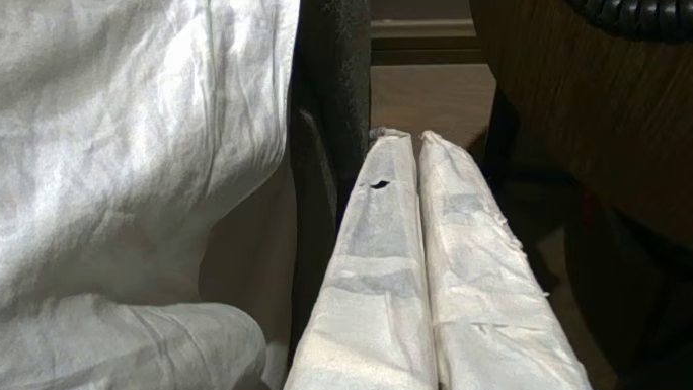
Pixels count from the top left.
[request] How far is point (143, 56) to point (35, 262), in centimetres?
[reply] 8.1 cm.
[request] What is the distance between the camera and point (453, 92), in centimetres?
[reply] 94.2 cm.
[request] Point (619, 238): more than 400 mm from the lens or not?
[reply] Yes.
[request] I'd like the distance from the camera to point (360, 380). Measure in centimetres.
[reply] 7.9 cm.
